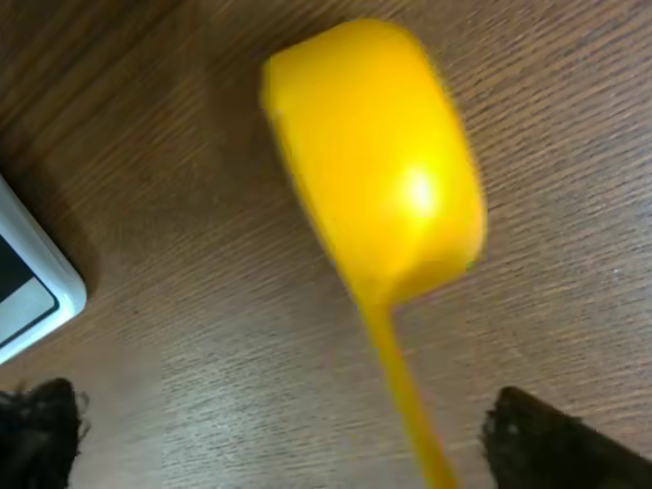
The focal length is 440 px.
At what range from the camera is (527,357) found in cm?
14.6

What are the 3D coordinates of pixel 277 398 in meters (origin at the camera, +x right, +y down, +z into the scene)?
(-0.020, 0.064, 0.183)

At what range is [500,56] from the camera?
0.121 meters

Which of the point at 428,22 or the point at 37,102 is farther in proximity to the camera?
the point at 37,102

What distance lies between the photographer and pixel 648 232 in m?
0.125

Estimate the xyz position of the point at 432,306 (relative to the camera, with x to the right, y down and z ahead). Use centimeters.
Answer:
(3.5, 2.0, 14.9)

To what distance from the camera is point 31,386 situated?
0.773ft

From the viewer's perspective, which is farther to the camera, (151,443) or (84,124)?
(151,443)

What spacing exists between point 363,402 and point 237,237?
7.9 centimetres

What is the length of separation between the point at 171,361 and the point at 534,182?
16.0cm

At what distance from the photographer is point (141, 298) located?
7.35 inches

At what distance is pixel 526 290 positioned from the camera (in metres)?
0.139

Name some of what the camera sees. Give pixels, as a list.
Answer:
- orange-yellow scoop (381, 162)

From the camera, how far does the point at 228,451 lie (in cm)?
20.2

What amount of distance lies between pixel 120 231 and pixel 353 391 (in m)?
0.115

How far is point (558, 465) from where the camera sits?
76mm

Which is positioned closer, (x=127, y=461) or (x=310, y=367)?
(x=310, y=367)

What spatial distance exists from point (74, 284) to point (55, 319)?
0.020 metres
